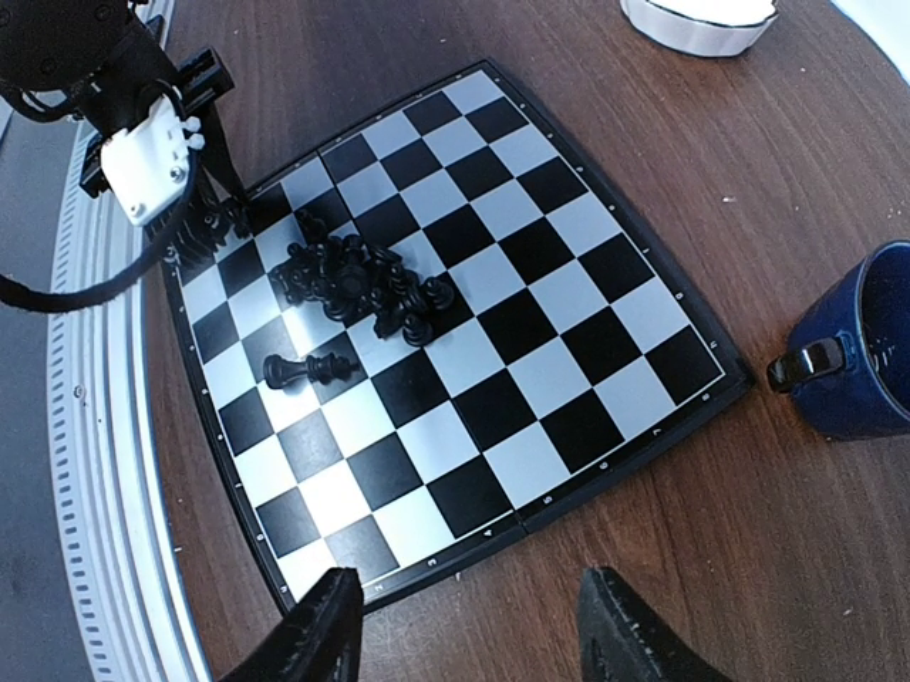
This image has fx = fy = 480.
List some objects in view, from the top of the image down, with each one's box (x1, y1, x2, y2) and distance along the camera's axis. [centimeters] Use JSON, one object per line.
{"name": "chessboard", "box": [166, 63, 751, 610], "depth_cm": 24.0}
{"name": "black chess piece", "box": [294, 209, 328, 244], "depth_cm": 28.4}
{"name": "black chess piece", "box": [343, 234, 364, 251], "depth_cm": 26.5}
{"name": "black chess piece", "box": [326, 236, 346, 260], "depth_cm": 26.6}
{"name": "blue mug", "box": [768, 240, 910, 440], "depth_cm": 15.9}
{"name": "black chess piece", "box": [314, 242, 341, 278], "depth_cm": 25.7}
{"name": "black chess piece", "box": [367, 244, 402, 266], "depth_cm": 25.2}
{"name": "black chess piece", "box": [388, 263, 419, 297], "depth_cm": 24.8}
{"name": "black chess piece", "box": [286, 263, 313, 305], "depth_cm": 26.9}
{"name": "black chess piece", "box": [334, 264, 371, 300], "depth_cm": 24.7}
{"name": "black chess piece", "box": [421, 277, 455, 311], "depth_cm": 24.8}
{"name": "black chess piece", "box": [311, 277, 333, 303], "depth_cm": 25.7}
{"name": "black chess piece", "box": [401, 283, 431, 315], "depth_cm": 24.3}
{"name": "black chess piece", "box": [368, 287, 392, 314], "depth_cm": 24.3}
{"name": "black chess piece", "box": [323, 297, 358, 323], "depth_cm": 25.7}
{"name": "black chess piece", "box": [374, 305, 405, 340], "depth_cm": 24.8}
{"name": "black chess piece", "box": [402, 313, 435, 348], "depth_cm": 24.4}
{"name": "black chess piece", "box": [263, 352, 358, 391], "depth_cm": 24.5}

